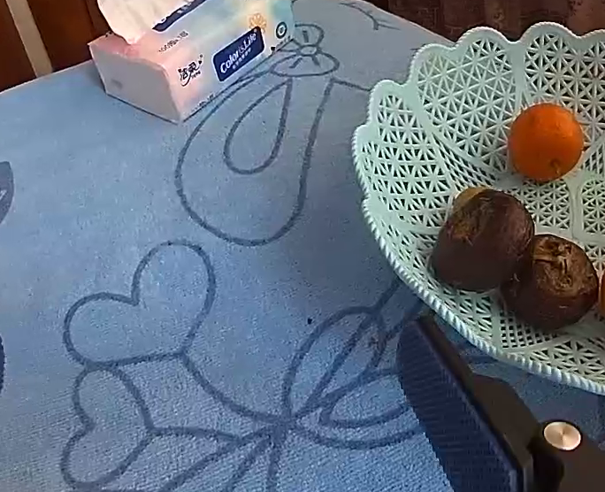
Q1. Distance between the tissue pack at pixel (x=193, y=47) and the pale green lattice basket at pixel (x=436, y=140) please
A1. around 16.6 centimeters

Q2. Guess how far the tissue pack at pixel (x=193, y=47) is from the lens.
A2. around 32.5 centimeters

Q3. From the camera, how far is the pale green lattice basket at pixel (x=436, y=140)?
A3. around 26.7 centimeters

